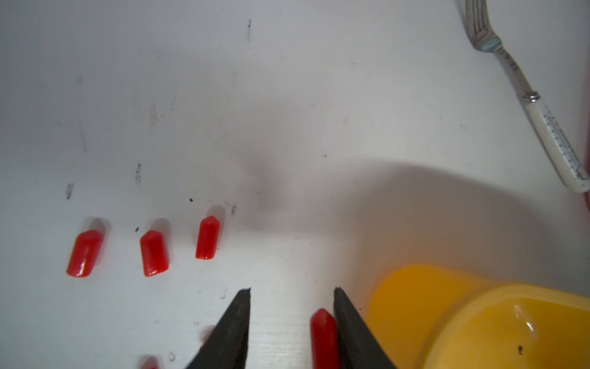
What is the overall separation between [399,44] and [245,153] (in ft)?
0.464

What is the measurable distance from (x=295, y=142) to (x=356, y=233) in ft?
0.244

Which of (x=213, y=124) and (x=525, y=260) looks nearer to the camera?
(x=213, y=124)

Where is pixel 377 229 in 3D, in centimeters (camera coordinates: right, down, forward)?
(6.2, 3.3, 14.9)

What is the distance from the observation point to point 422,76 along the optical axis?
160 millimetres

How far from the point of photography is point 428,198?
155mm

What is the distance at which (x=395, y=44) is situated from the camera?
15.9 cm

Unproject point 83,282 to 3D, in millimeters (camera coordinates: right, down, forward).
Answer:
(-127, 58, 125)

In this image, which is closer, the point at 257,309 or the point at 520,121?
the point at 257,309

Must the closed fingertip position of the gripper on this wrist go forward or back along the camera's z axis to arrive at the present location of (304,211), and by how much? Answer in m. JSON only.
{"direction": "forward", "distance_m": 0.047}

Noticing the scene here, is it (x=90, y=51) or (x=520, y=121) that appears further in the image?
(x=520, y=121)

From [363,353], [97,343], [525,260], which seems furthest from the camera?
[525,260]

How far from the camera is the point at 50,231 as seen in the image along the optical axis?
0.124 metres

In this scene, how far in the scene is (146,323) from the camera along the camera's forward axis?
0.128 metres

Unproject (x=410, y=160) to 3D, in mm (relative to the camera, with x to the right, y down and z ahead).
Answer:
(89, -14, 155)

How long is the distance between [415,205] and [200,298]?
16.1 cm

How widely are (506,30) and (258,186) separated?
23.7 centimetres

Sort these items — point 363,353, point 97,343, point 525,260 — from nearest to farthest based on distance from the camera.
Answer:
1. point 363,353
2. point 97,343
3. point 525,260

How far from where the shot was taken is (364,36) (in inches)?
6.13

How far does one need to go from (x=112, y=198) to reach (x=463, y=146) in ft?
0.822

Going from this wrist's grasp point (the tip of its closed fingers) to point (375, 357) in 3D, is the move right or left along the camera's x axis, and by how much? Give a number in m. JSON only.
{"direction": "right", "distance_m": 0.024}

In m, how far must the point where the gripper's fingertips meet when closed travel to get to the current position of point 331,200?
0.069

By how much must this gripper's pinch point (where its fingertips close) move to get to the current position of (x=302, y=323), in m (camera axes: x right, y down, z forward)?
(0.007, 0.039, 0.044)

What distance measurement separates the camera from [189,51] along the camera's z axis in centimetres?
13.9

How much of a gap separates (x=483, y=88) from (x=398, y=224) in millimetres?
126

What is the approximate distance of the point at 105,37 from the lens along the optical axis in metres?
0.133

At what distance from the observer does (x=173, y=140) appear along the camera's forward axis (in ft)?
0.443
